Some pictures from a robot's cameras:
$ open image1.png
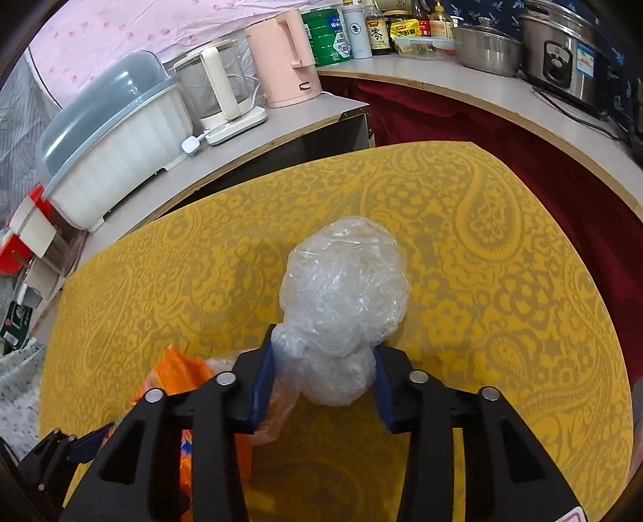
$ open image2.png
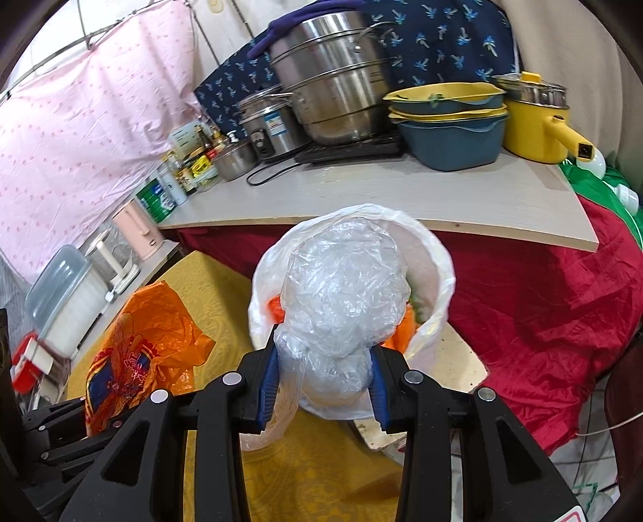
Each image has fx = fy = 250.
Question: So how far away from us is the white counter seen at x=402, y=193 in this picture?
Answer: approximately 36.7cm

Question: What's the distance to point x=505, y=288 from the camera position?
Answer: approximately 40.8cm

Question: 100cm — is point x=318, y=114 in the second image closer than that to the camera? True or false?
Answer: true

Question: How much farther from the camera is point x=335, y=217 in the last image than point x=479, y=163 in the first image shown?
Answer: 16.7cm

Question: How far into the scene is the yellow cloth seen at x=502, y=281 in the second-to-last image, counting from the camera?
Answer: approximately 12.0cm

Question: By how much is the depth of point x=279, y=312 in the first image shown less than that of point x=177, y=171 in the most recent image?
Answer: 81.4cm

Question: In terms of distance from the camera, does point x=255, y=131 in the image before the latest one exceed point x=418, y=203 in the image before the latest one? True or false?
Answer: true

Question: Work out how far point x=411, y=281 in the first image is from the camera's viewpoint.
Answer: approximately 13.6cm

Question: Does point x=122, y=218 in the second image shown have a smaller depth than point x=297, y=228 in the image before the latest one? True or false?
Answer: false

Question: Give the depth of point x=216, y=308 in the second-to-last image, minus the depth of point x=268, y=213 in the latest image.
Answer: -33.3cm

